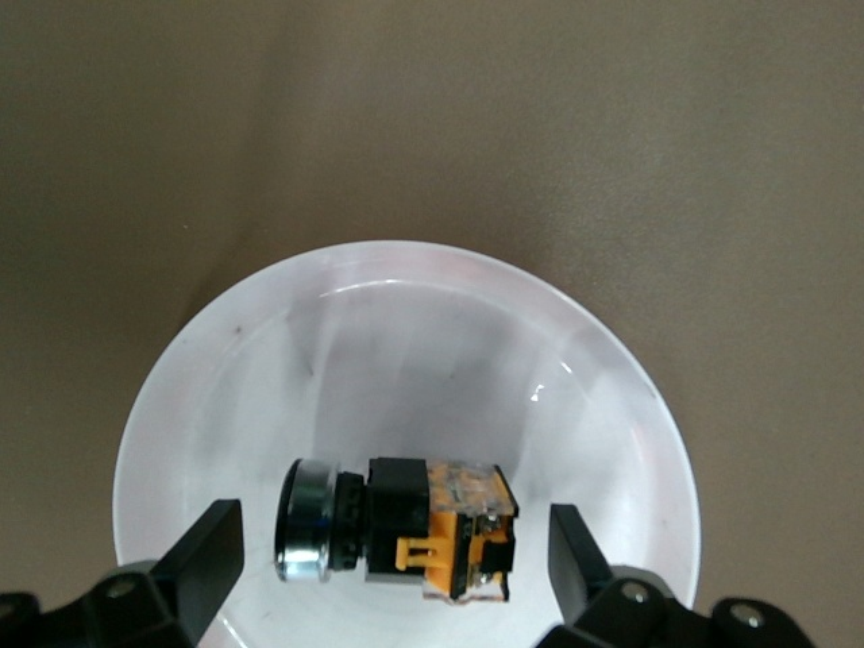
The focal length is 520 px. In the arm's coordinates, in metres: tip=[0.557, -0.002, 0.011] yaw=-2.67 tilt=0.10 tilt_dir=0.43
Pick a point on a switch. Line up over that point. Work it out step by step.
Switch: at (398, 531)
Spot straight below the gripper: (400, 516)
Offset right in the image ≈ 0.003 m
Offset up in the image ≈ 0.005 m (as if seen from straight overhead; perspective puts the point's pixel below the landing spot)
Image right, in the arm's axes = (cos(yaw), sin(yaw)) = (cos(-2.67), sin(-2.67)) = (-0.891, -0.454)
Image up, in the arm's axes = (-sin(yaw), cos(yaw)) = (0.454, -0.891)
Move = offset right * image right + offset up * image up = 0.003 * (-0.891, -0.454) + 0.005 * (0.454, -0.891) = (0.000, -0.006) m
Goal = tip + move = (0.557, -0.002) + (0.000, -0.006) = (0.557, -0.008) m
Distance to move = sqrt(0.000^2 + (-0.006)^2) = 0.006 m
Lined up already (within 0.02 m)? 0.006 < 0.02, so yes
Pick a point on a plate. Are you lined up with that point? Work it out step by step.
Plate: at (404, 351)
Spot straight below the gripper: (400, 516)
Offset right in the image ≈ -0.001 m
Offset up in the image ≈ 0.050 m
Image right, in the arm's axes = (cos(yaw), sin(yaw)) = (cos(-2.67), sin(-2.67)) = (-0.891, -0.454)
Image up, in the arm's axes = (-sin(yaw), cos(yaw)) = (0.454, -0.891)
Move = offset right * image right + offset up * image up = -0.001 * (-0.891, -0.454) + 0.050 * (0.454, -0.891) = (0.024, -0.044) m
Goal = tip + move = (0.557, -0.002) + (0.024, -0.044) = (0.581, -0.046) m
Distance to move = sqrt(0.024^2 + (-0.044)^2) = 0.050 m
Lined up (within 0.02 m)? 0.050 >= 0.02, so no
